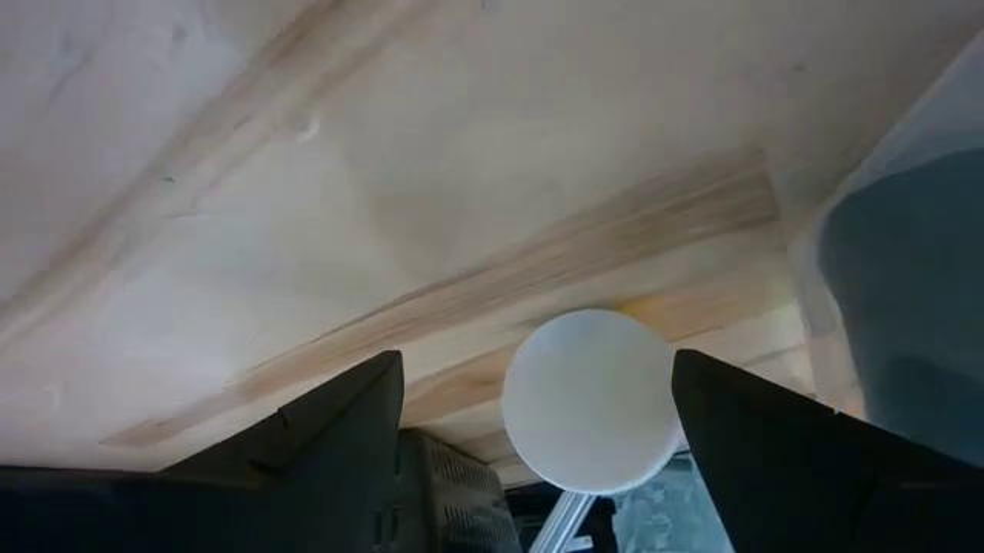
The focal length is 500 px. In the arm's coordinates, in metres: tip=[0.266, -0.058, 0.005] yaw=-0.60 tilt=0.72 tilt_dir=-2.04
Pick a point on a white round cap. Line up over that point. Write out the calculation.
White round cap: pixel (592, 400)
Going straight down, the gripper lands at: (528, 286)
Offset right in the image ≈ 0.013 m
Offset up in the image ≈ -0.015 m
Image right, in the arm's axes = (cos(yaw), sin(yaw)) = (cos(-0.60), sin(-0.60)) = (0.825, -0.565)
Image up, in the arm's axes = (-sin(yaw), cos(yaw)) = (0.565, 0.825)
Move = offset right × image right + offset up × image up = 0.013 × (0.825, -0.565) + (-0.015) × (0.565, 0.825) = (0.002, -0.020) m
Goal = tip + move = (0.266, -0.058) + (0.002, -0.020) = (0.268, -0.078) m
Length of the move = √(0.002² + (-0.020)²) = 0.02010 m
Lined up before the move (within 0.02 m)? 0.02010 ≥ 0.02, so no
